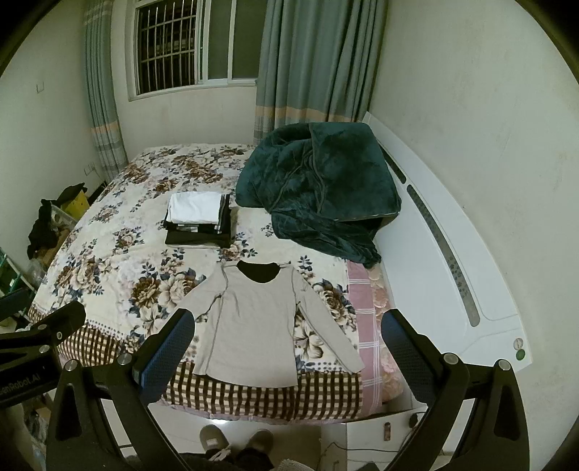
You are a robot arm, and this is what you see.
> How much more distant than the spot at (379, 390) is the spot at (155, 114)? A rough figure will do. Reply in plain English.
With the spot at (379, 390) set to zero depth, the spot at (155, 114) sits at 36 in.
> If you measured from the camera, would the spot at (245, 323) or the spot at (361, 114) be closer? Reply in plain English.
Of the spot at (245, 323) and the spot at (361, 114), the camera is closer to the spot at (245, 323).
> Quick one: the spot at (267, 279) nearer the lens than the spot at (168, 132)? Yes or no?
yes
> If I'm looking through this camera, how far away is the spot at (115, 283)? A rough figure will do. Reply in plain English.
The camera depth at the spot at (115, 283) is 24 in.
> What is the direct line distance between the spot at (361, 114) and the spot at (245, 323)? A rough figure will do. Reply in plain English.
Measured in 3D, the distance from the spot at (361, 114) to the spot at (245, 323) is 60 in.
